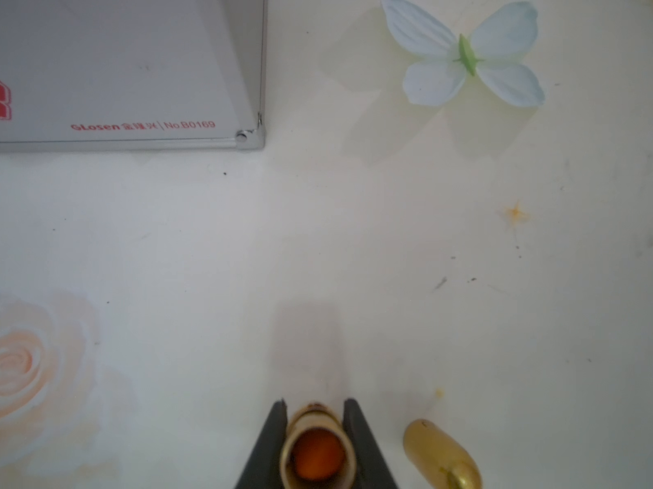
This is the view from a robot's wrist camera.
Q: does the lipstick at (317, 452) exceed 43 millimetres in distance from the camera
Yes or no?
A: yes
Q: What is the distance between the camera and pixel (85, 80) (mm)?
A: about 116 millimetres
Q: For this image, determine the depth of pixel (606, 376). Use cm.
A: about 14.1 centimetres
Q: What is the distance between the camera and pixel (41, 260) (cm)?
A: about 14.2 centimetres
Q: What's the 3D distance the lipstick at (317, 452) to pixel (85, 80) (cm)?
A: about 16.1 centimetres
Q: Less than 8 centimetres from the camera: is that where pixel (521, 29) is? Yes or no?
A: no
